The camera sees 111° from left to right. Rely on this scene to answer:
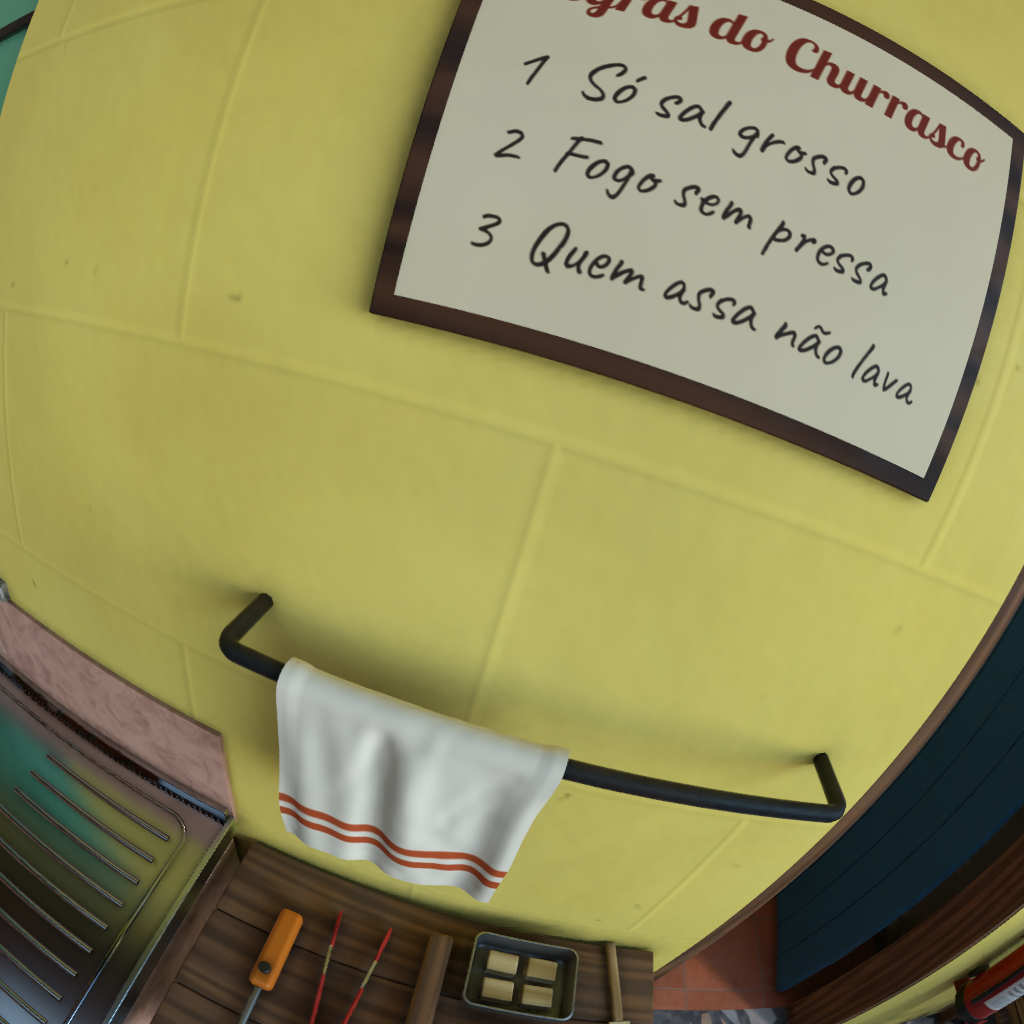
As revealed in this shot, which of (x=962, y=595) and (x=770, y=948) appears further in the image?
(x=770, y=948)

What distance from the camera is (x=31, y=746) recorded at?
49.4 cm

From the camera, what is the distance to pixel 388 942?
51.1 centimetres

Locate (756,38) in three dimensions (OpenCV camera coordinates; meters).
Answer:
(0.147, -0.286, 0.203)

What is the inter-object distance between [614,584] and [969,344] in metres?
0.306

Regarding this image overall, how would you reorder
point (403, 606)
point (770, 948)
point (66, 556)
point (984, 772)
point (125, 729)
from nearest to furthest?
1. point (403, 606)
2. point (66, 556)
3. point (125, 729)
4. point (984, 772)
5. point (770, 948)

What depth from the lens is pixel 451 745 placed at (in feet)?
1.085

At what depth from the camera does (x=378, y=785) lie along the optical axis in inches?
14.42

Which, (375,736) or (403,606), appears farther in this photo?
(403,606)

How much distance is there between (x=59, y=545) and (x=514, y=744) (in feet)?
1.785

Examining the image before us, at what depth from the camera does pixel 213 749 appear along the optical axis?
50.7 centimetres

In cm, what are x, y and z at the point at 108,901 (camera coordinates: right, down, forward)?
(-48.2, 46.6, 37.5)

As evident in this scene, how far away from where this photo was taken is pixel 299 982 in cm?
42.1

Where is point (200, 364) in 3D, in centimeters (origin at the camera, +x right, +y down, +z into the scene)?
(-23.8, -11.3, 34.5)

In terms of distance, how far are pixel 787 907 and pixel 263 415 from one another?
2.110 meters

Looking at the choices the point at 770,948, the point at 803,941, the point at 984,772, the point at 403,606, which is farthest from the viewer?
the point at 770,948

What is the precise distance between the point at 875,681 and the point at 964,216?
0.367 m

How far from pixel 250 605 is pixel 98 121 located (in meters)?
0.466

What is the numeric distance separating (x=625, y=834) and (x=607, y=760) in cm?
12.2

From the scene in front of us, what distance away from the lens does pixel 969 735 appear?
3.065 feet

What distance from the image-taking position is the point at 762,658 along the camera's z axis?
1.200ft

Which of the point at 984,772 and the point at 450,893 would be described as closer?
the point at 450,893

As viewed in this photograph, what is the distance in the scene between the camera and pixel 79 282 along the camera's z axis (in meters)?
0.332
